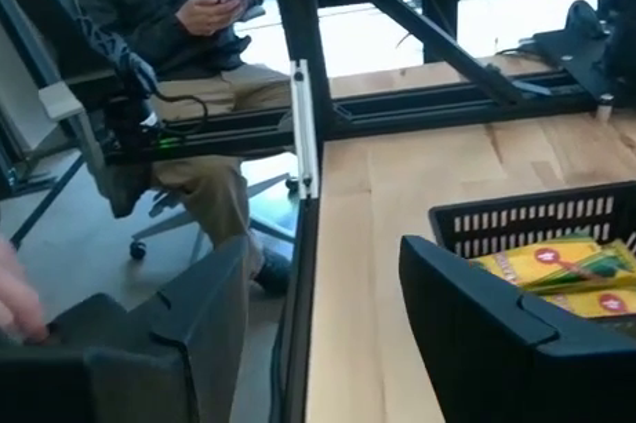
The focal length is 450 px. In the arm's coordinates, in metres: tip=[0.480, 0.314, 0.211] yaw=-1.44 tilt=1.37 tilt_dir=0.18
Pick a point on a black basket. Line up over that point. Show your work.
Black basket: pixel (614, 210)
Going straight down, the gripper lands: below the image
Error right in the image ~ 0.189 m
Error up in the image ~ 0.181 m
Image right, in the arm's axes = (cos(yaw), sin(yaw)) = (cos(-1.44), sin(-1.44)) = (0.130, -0.991)
Image up, in the arm's axes = (-sin(yaw), cos(yaw)) = (0.991, 0.130)
Move = error right * image right + error up * image up = 0.189 * (0.130, -0.991) + 0.181 * (0.991, 0.130) = (0.204, -0.164) m
Goal = tip + move = (0.480, 0.314) + (0.204, -0.164) = (0.684, 0.150) m
Distance to move = sqrt(0.204**2 + (-0.164)**2) = 0.262 m
Lined up to begin with (within 0.02 m)? 0.262 >= 0.02, so no
